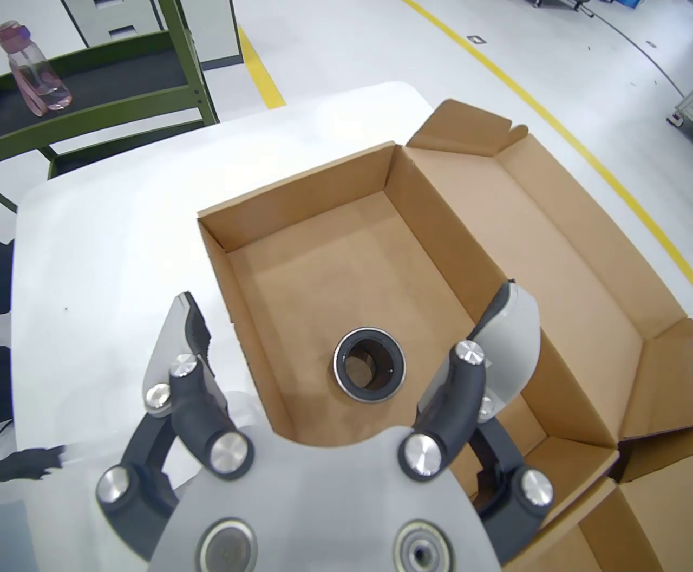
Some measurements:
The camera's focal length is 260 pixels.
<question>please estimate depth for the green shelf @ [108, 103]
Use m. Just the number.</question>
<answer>0.589</answer>
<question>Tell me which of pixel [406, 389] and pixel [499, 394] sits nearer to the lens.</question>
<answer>pixel [499, 394]</answer>
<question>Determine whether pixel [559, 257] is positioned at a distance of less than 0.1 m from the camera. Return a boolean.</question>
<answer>False</answer>
